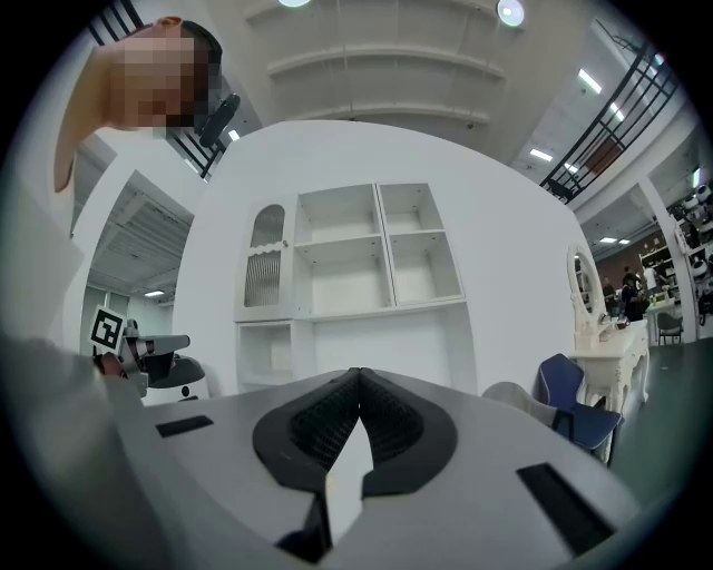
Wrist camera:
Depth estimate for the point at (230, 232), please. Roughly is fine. Roughly 104 cm.
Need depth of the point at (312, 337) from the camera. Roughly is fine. Roughly 81 cm.
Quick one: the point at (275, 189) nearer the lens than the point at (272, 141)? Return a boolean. True
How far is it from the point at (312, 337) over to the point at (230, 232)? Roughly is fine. Roughly 101 cm.
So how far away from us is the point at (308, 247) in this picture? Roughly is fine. Roughly 74 cm.
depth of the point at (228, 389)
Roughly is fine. Roughly 78 cm.
